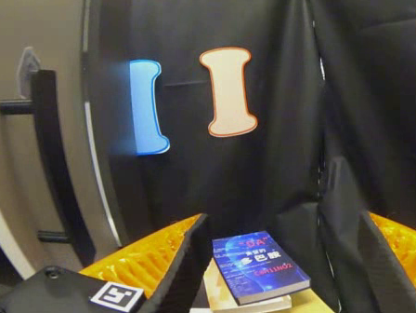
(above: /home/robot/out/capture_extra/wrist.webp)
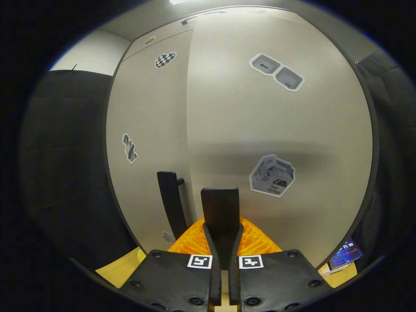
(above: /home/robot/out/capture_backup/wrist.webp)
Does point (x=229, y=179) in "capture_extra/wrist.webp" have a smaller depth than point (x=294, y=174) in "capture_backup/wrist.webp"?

no

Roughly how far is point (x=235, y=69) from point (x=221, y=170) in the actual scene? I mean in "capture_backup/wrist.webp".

about 141 millimeters

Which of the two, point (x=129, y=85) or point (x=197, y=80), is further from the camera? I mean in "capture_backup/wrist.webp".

point (x=129, y=85)

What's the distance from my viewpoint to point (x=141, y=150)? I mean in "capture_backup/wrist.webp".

about 228 millimeters

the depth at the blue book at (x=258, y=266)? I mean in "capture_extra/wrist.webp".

about 669 millimeters

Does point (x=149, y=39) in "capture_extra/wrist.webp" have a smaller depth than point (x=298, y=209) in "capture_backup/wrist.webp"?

no

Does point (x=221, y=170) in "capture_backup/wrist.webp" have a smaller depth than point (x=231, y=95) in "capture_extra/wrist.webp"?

yes

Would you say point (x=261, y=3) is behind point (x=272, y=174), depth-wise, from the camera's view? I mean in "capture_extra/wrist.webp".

no

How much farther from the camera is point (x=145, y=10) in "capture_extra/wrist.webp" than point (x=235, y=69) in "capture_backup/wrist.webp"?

667 millimeters

